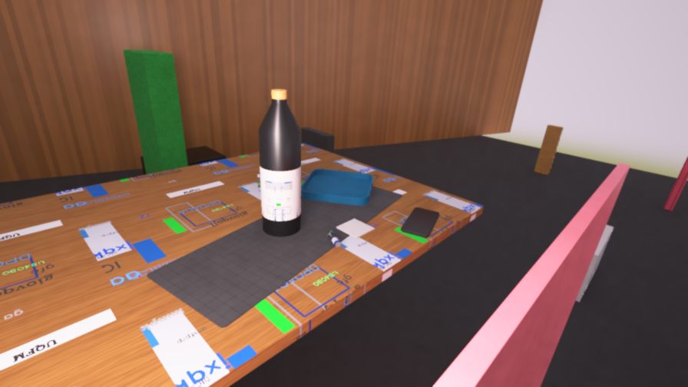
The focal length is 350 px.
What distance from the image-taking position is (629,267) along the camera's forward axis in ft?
6.937

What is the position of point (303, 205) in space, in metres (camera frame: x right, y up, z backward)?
(-0.108, -0.032, -0.926)

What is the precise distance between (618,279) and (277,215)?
7.120ft

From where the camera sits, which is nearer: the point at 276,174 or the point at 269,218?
the point at 276,174

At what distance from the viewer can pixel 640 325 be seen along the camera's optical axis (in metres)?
1.661

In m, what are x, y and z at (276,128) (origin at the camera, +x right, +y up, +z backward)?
(-0.133, 0.127, -0.680)

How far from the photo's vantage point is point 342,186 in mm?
1050

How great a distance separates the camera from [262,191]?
2.447 ft

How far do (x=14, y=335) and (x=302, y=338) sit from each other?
110.6 cm

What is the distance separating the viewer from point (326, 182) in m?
1.077

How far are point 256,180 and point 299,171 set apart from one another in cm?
36.9

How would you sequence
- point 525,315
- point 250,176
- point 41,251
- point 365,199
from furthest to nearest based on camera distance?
point 250,176 > point 365,199 > point 41,251 > point 525,315

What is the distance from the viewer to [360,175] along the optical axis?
1117 mm

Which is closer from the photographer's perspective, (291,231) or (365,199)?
(291,231)

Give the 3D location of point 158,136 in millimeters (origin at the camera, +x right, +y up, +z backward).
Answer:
(-1252, 386, -2337)

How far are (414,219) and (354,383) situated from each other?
783mm

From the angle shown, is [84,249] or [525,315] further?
[84,249]

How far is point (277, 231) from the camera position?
767 mm

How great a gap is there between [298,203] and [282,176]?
83 mm

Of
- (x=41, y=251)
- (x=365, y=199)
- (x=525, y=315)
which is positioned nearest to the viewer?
(x=525, y=315)

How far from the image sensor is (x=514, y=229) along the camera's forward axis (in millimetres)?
2491

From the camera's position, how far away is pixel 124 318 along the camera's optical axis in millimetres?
532

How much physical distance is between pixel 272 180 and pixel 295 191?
0.188 feet
